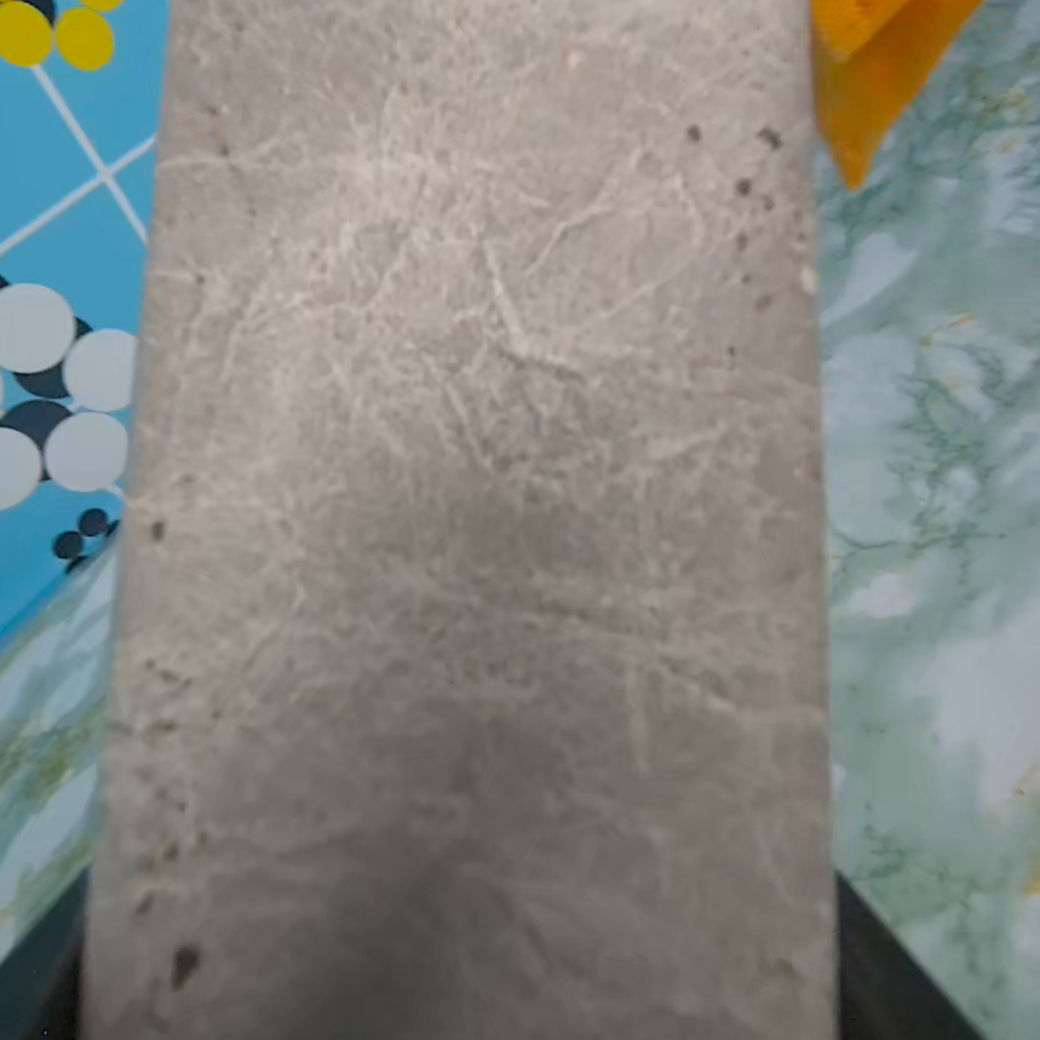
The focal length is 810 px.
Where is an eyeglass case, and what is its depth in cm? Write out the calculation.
Position in the image: (475, 345)
Endpoints: (136, 441), (821, 441)
Size in pixels = 821 − 136 = 685 px
Real size ≈ 6.3 cm
Distance from the camera = focal length × real size ÷ size in pixels = 810 × 6.3 ÷ 685 = 7.4 cm
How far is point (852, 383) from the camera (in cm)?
38.3
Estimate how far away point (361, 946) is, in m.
0.070
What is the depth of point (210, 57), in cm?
8.1
